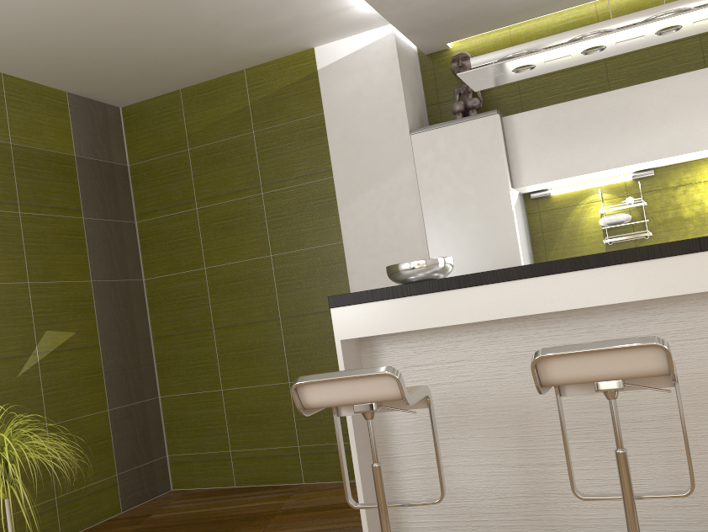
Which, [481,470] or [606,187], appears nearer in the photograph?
[481,470]

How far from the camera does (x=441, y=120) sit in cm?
494

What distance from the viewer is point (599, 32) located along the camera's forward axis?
120 inches

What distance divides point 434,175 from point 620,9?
1487mm

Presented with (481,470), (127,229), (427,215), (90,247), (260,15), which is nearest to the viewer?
(481,470)

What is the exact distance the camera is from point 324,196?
187 inches

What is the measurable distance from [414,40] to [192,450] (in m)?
3.10

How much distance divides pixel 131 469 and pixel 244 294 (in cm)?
136

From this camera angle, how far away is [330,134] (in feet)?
15.5

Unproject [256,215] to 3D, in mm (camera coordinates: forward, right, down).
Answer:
(4930, -649, -337)

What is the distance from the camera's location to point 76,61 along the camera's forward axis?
4399mm

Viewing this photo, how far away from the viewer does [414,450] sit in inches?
131

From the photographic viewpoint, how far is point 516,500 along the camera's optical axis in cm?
314

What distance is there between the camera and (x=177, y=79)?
496 centimetres

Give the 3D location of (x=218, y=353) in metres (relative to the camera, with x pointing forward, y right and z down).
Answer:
(5.05, -0.92, 0.60)

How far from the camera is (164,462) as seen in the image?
16.9 feet

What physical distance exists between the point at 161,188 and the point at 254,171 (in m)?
0.76

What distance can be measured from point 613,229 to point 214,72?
108 inches

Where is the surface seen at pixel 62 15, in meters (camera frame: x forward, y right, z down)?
(3.78, -1.48, -1.27)

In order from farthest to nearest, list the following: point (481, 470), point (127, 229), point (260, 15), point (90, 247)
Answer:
point (127, 229) > point (90, 247) > point (260, 15) > point (481, 470)

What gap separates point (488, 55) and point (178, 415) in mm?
3273

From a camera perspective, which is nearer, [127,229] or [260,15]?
[260,15]

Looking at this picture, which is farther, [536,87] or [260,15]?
[536,87]
